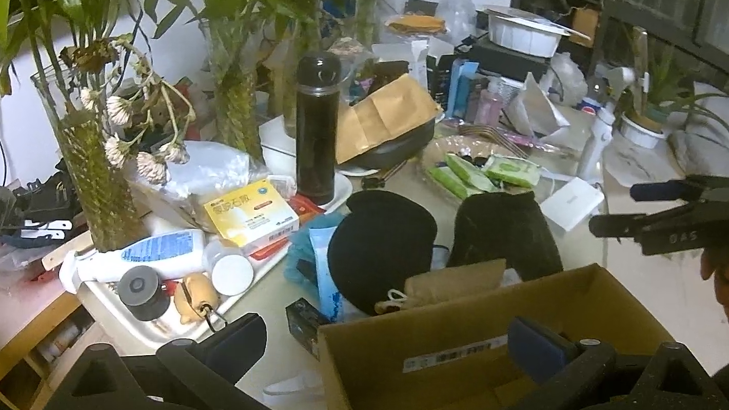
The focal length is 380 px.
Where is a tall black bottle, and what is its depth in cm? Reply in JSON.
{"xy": [318, 70], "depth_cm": 48.4}
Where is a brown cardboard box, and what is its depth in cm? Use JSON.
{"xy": [364, 354], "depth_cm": 26.2}
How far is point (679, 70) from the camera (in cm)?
143.7
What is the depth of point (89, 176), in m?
0.370
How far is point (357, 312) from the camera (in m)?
0.418
